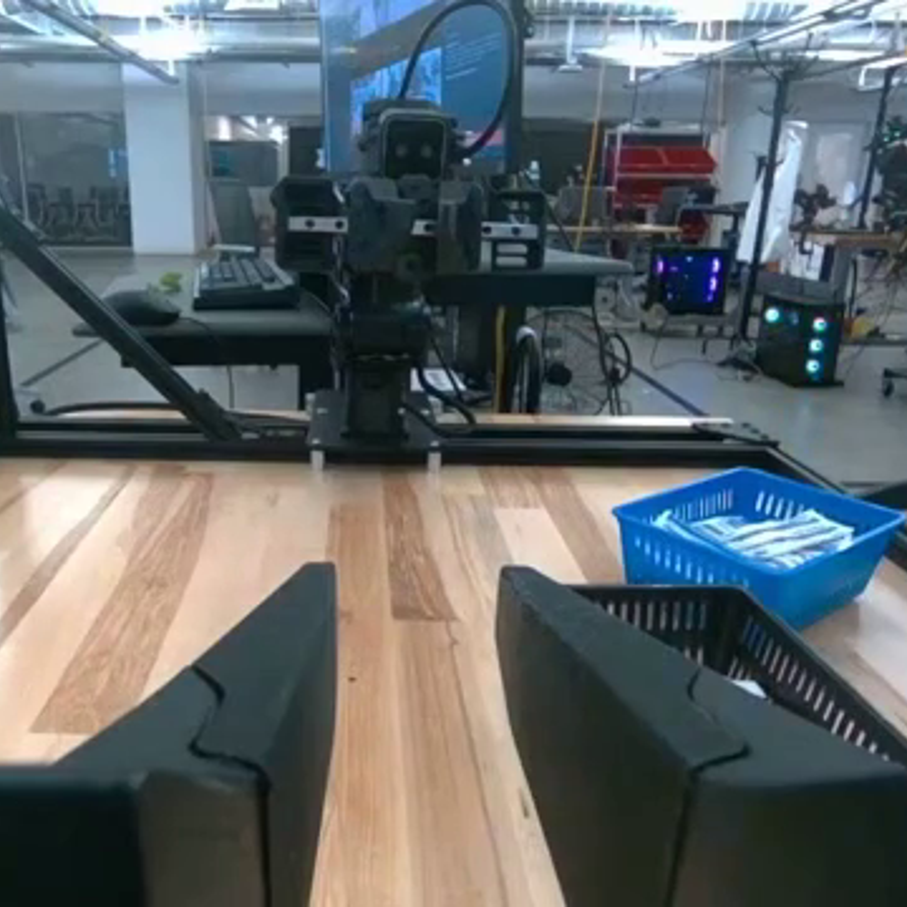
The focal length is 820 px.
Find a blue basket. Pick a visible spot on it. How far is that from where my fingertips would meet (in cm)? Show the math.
Where the fingertips would meet: pixel (421, 596), depth ≈ 10.9 cm
Blue basket: pixel (807, 590), depth ≈ 44.7 cm
Ahead = object depth - fingertip depth = 44.7 - 10.9 = 33.8 cm
Right of the fingertips ≈ 24.5 cm
Down from the fingertips ≈ 5.5 cm
Straight-line distance = √(ahead² + right² + down²) = √(33.8² + 24.5² + 5.5²) = 42.1 cm
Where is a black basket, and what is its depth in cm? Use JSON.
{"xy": [706, 621], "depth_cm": 41.7}
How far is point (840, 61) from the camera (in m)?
3.918
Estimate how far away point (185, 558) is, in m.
0.559
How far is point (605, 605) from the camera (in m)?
0.414
